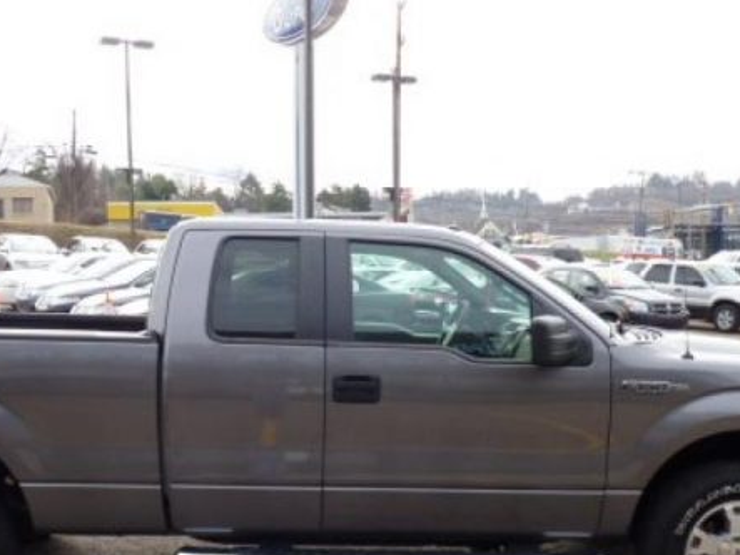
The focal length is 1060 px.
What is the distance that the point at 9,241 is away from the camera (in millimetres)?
34197

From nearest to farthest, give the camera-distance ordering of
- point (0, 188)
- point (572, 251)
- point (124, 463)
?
point (124, 463)
point (572, 251)
point (0, 188)

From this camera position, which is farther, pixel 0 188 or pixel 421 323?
pixel 0 188

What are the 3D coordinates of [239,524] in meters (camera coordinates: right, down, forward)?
(-0.58, 1.10, 4.66)

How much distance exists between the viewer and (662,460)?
189 inches

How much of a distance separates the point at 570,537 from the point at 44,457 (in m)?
2.38

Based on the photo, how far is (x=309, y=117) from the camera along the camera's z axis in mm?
16973

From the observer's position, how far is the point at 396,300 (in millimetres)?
4832

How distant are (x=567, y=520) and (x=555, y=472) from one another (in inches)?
9.2

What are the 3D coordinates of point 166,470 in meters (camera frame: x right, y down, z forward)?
(-0.89, 0.85, 4.57)

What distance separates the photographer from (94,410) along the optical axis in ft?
14.8

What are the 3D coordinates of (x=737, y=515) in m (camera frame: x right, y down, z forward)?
(1.64, 1.07, 4.85)

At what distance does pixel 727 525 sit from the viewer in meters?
4.87

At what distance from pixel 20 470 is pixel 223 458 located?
0.89 metres

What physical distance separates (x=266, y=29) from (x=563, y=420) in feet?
55.2

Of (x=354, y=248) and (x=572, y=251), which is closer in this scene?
(x=354, y=248)

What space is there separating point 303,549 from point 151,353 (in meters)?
1.11

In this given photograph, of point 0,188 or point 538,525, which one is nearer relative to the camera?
point 538,525

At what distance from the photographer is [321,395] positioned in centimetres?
461

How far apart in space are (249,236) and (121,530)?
1.46 metres

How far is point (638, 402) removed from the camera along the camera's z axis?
4784 millimetres

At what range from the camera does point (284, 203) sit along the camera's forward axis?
79.5 metres

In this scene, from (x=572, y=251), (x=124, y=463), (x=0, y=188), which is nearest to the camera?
(x=124, y=463)
